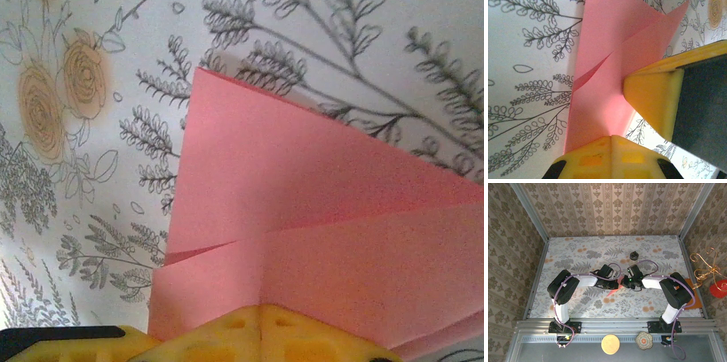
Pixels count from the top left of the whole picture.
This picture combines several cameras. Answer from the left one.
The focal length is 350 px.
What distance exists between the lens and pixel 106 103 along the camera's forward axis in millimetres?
118

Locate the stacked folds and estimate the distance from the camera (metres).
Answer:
(325, 208), 0.073 metres

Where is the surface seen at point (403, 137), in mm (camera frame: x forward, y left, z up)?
(61, -29, 8)

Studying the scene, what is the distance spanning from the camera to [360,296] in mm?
72

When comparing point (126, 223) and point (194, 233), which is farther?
point (126, 223)

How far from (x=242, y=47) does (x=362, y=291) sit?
60 mm

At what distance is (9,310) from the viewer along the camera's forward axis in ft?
0.834

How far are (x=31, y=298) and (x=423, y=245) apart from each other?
232mm

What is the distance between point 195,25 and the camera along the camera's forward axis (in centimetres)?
8.6

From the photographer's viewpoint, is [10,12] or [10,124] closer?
[10,12]

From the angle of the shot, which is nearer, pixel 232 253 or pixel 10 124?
pixel 232 253

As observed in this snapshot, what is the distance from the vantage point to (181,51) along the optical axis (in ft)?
0.298

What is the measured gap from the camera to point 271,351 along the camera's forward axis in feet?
0.213

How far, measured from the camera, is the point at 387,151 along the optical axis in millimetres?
63

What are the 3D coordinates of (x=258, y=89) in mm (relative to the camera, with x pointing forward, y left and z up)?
(78, -4, 20)

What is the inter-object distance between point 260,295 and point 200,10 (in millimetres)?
73

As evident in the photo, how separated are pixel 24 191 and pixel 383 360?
186 mm

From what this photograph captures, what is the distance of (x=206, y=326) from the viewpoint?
0.076m
